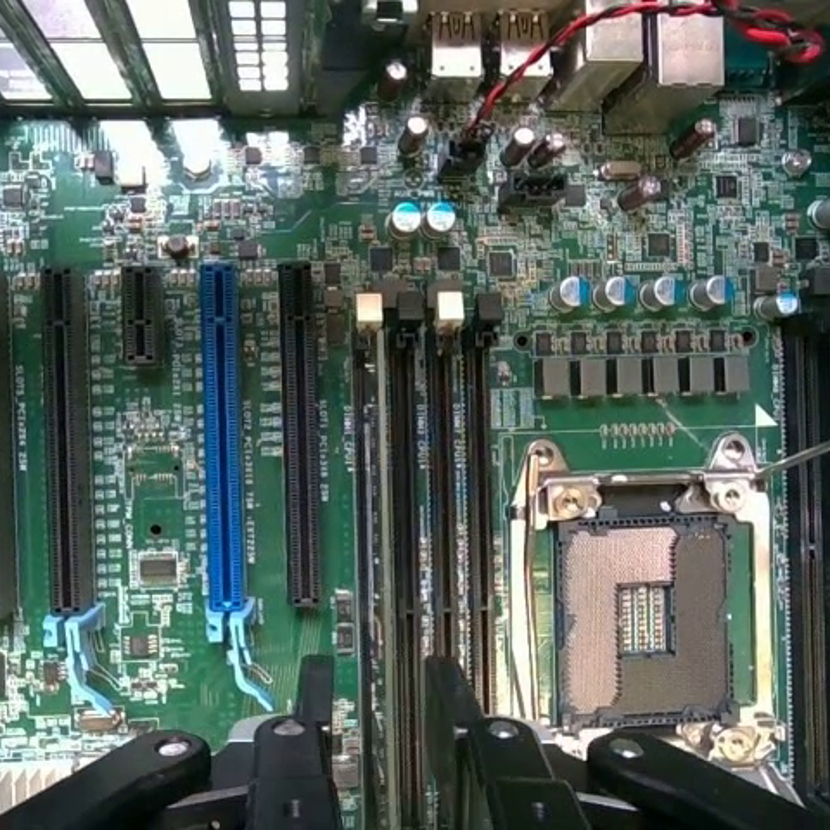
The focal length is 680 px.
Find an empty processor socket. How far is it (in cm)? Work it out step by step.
Pixel: (642, 623)
Edge pixels: (642, 519), (645, 723)
Size in the image = sqrt((645 - 642)^2 + (723 - 519)^2) = 204 px
True size ≈ 5.8 cm
Distance from the camera = focal length * true size / size in the image = 680 * 5.8 / 204 = 19.3 cm
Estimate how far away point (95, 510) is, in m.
0.185
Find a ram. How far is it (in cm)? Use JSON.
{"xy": [383, 571], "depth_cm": 18.8}
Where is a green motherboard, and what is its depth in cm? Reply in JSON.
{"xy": [159, 519], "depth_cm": 18.6}
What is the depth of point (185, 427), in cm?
18.6
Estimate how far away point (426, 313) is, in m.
0.187
